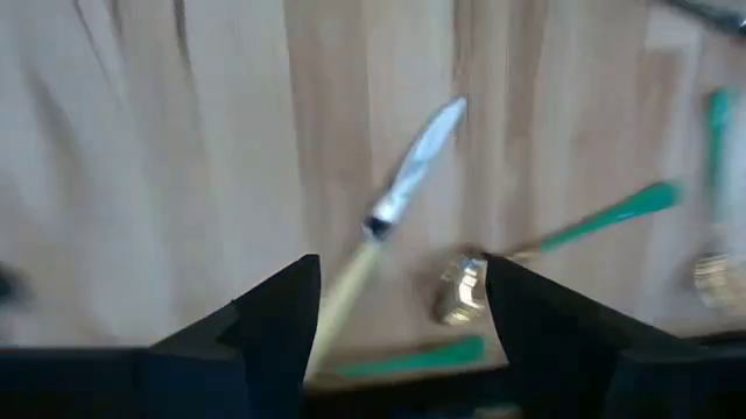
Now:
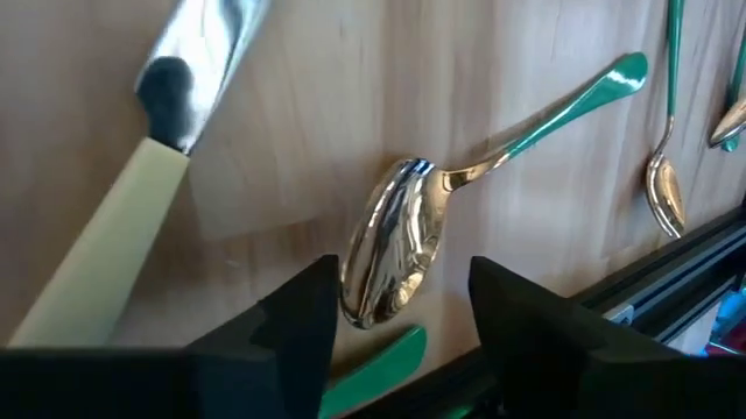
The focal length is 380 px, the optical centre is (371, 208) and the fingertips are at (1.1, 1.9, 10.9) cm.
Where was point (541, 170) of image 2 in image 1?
[580, 261]
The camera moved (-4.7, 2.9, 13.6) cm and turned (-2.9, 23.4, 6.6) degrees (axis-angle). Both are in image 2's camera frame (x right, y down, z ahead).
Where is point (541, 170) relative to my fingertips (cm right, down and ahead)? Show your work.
In image 1: (580, 261)
Lens distortion: small
Without the rotation = (580, 261) rotated by (2.9, -23.4, -6.6) degrees = (410, 223)
Disparity in x = 410 - 541 = -131 px
Pixels from centre = 410 - 371 = 39 px
Depth = (focal length * move right - pixels from centre * move ahead) / disparity = (380 * (-4.7) - 39 * 13.6) / (-131) = (-1786 - 530.4) / (-131) = -2316.4 / (-131) = 17.7 cm
Right of the camera = (x - centre x) * depth / focal length = (541 - 371) * 17.7 / 380 = 7.9 cm
Down from the camera = (y - centre y) * depth / focal length = (170 - 208) * 17.7 / 380 = -1.8 cm
From the fingertips = (right, down, depth) - fingertips = (7.9, -1.8, 17.7) - (1.1, 1.9, 10.9) = (6.8, -3.7, 6.8) cm
Between the fingers? no
